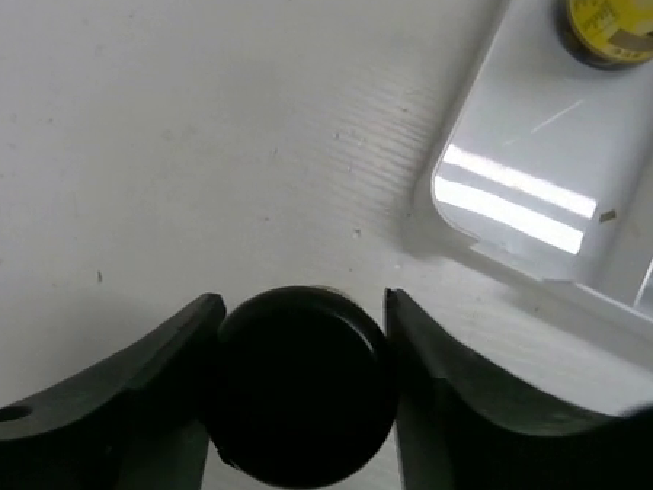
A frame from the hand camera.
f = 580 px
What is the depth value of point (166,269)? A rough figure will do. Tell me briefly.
22 centimetres.
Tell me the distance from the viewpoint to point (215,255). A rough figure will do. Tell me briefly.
Roughly 22 centimetres from the viewpoint.
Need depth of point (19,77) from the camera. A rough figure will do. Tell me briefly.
Maybe 22 centimetres.
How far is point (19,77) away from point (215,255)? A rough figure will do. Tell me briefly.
Roughly 11 centimetres in a straight line.
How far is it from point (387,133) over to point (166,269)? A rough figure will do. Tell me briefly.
Around 10 centimetres.
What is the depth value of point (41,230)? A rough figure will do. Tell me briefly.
Somewhere near 22 centimetres.
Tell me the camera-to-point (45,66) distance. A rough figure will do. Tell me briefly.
Point (45,66) sits about 23 centimetres away.
